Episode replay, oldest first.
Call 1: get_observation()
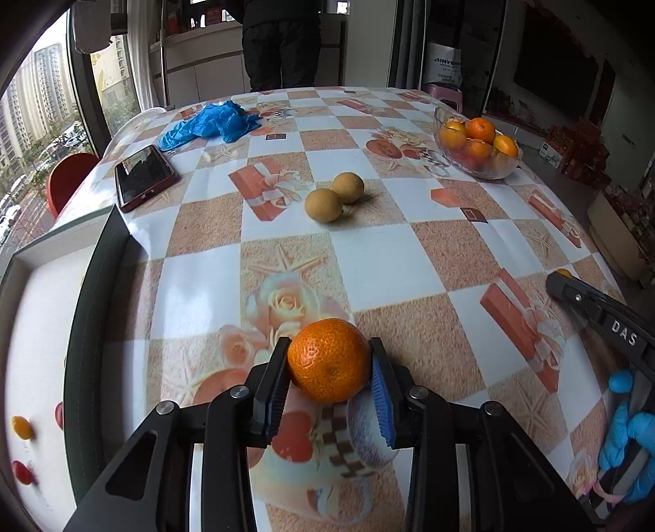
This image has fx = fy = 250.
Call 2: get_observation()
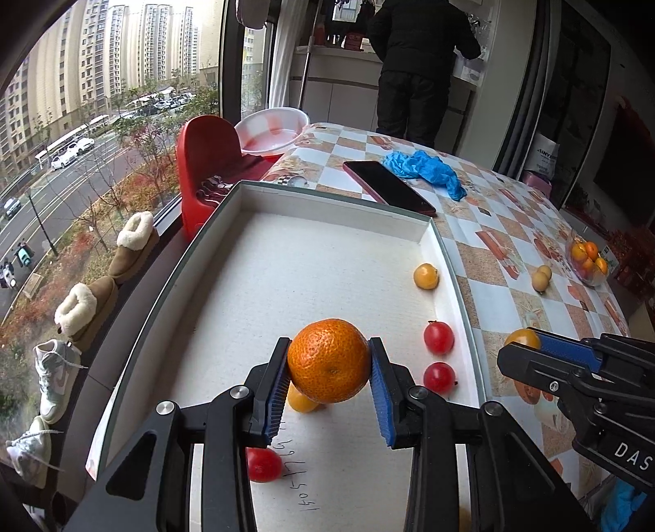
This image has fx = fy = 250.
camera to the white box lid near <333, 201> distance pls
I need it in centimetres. 25.0
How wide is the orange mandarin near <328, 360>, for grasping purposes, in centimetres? 3.4
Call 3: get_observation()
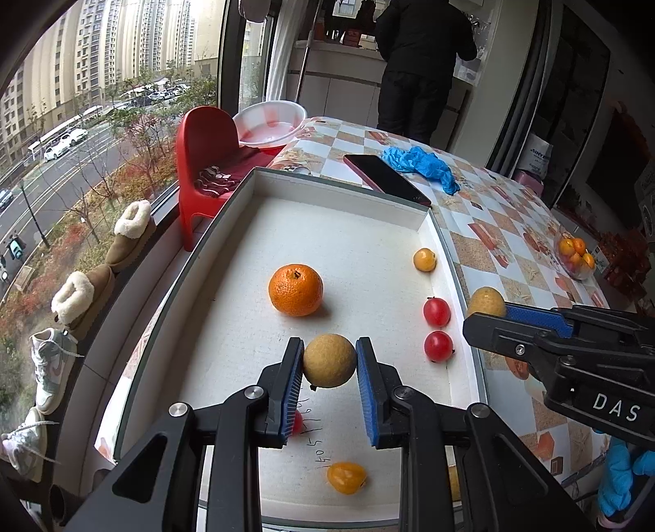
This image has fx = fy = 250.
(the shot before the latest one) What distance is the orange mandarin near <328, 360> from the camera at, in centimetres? 9.3
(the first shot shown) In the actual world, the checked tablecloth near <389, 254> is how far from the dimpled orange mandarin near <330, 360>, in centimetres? 9.9
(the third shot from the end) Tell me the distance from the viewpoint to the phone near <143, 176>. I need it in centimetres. 21.9
